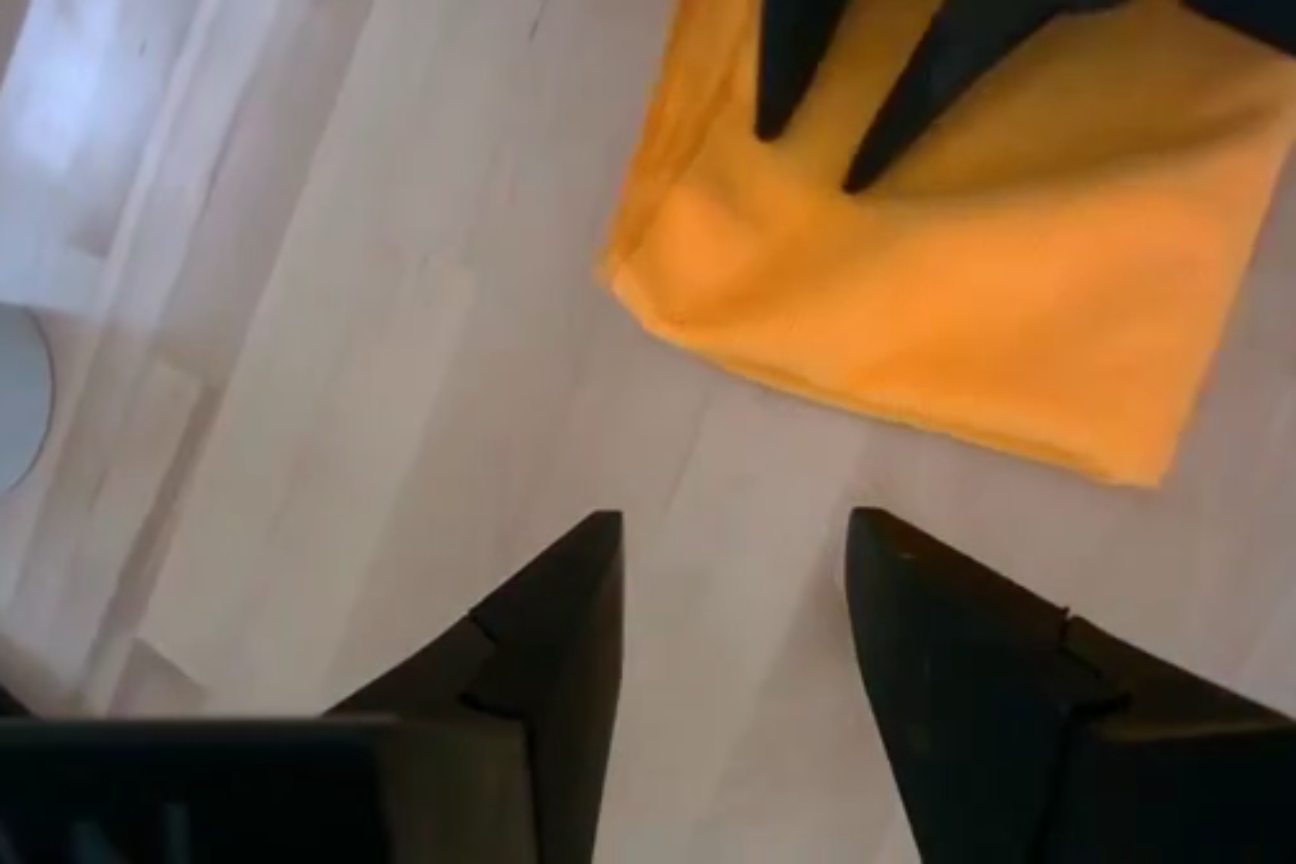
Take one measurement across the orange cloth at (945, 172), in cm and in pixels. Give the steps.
Physical span: about 17.0 cm
Edges: (656, 90), (1244, 257)
Span in the image = sqrt((1244 - 656)^2 + (257 - 90)^2) = 611 px
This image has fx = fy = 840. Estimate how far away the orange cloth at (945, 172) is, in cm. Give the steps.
Distance = focal length * physical span / span in the image = 840 * 17.0 / 611 = 23.4 cm
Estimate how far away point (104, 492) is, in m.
0.351
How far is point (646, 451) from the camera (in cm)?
26.1
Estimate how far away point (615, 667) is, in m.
0.094
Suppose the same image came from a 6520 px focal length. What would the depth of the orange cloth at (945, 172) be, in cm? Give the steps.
Distance = focal length * physical span / span in the image = 6520 * 17.0 / 611 = 181.4 cm
